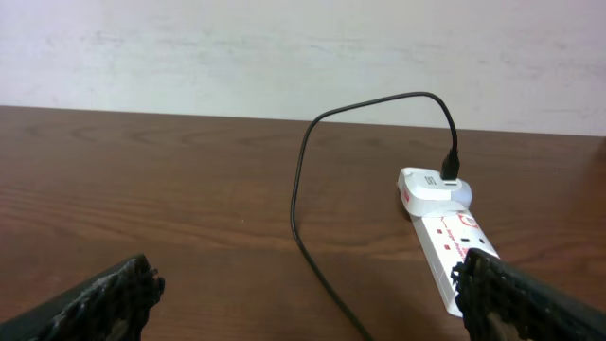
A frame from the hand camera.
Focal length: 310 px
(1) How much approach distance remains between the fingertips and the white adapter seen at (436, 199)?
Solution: 21.0 cm.
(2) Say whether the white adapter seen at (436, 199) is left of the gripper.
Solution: No.
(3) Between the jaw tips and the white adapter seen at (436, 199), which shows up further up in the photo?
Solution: The white adapter seen at (436, 199).
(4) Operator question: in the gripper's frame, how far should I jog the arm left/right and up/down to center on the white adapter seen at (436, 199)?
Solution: Right by 14.3 cm and down by 9.2 cm.
